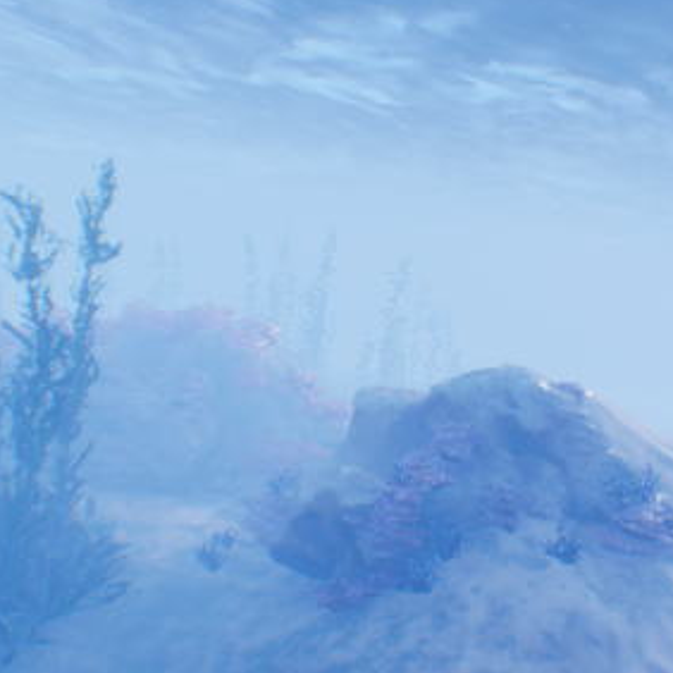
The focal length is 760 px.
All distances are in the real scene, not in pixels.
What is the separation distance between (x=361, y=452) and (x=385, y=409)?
1.09 meters

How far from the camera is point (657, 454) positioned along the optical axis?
557 inches

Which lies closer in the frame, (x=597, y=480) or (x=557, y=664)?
(x=557, y=664)

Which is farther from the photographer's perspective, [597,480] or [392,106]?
[392,106]

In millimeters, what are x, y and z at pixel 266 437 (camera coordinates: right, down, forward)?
(-1751, 2798, 22035)

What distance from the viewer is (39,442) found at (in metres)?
13.5

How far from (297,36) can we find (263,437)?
1138 centimetres

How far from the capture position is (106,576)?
1447 cm

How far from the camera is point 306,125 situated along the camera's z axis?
113ft

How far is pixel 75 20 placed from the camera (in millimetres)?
24498

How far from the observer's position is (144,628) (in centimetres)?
1283

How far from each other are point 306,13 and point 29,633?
596 inches

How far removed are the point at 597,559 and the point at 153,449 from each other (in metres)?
13.1

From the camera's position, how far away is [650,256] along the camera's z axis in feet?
233

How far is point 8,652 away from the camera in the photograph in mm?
12441

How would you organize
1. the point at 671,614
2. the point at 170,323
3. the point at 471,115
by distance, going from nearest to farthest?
the point at 671,614 < the point at 170,323 < the point at 471,115

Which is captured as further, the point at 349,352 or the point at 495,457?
the point at 349,352

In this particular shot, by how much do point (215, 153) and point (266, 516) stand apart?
35.6 m

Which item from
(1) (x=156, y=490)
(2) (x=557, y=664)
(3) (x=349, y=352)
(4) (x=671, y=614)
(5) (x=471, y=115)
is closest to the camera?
(2) (x=557, y=664)

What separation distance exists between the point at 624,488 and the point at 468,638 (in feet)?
11.2

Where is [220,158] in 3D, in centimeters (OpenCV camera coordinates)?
(-686, -1130, 5000)

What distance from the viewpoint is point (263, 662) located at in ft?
36.7

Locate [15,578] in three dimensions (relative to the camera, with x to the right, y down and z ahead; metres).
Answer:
(-5.02, 3.90, 13.67)
